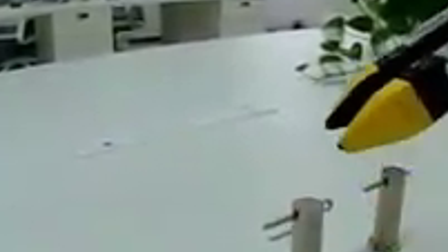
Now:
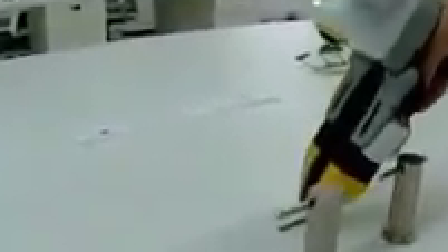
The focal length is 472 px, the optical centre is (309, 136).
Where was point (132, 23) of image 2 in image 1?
[139, 31]
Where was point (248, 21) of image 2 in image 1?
[253, 29]
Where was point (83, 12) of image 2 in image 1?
[90, 20]
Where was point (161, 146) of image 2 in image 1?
[161, 156]
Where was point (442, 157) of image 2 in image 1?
[430, 167]
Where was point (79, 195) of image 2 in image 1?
[80, 204]
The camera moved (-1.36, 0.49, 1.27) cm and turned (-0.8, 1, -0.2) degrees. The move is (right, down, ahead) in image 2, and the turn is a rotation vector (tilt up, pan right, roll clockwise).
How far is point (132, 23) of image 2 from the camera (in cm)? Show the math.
In image 1: (139, 31)
Lens distortion: too large to triangulate
Depth: about 421.0 cm
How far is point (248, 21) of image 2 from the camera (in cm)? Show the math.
In image 1: (253, 29)
Lens distortion: small
With the camera's turn undone = (253, 29) rotated by (0.8, -1, 0.2) degrees = (245, 22)
Disparity in x = 245 - 248 = -3 px, too small to triangulate
Depth: about 347.6 cm
